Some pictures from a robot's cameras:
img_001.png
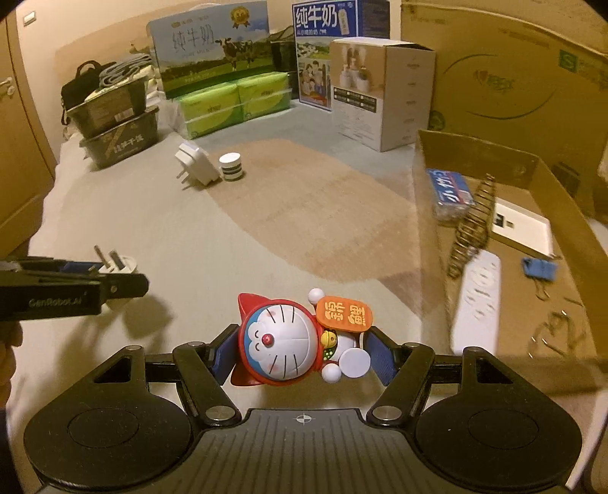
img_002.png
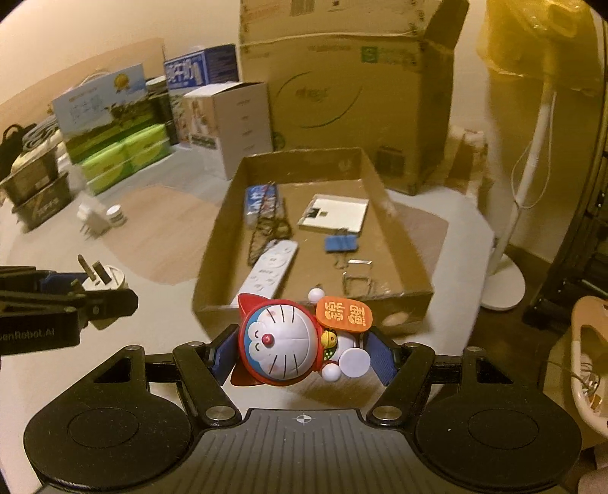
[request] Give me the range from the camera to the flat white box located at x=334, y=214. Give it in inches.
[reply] I'd estimate 16.6 in.
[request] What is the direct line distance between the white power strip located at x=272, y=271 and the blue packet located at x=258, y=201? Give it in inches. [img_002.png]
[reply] About 5.4 in.
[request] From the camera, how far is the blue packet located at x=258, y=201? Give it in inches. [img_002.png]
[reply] 16.1 in.
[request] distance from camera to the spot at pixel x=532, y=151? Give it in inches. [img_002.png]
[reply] Maybe 22.4 in.
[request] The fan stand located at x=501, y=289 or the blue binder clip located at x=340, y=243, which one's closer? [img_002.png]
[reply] It's the blue binder clip.
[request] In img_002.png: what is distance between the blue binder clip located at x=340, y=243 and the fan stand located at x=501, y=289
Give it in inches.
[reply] Approximately 32.5 in.
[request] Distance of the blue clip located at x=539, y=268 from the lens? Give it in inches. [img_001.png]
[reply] Somewhere near 8.7 in.
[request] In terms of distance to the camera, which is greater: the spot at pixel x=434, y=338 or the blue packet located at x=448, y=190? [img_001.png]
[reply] The blue packet located at x=448, y=190 is further away.
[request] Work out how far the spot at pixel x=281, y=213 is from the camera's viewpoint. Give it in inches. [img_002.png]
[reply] 15.6 in from the camera.
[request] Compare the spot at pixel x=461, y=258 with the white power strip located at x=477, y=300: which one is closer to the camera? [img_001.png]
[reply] Closer: the white power strip located at x=477, y=300
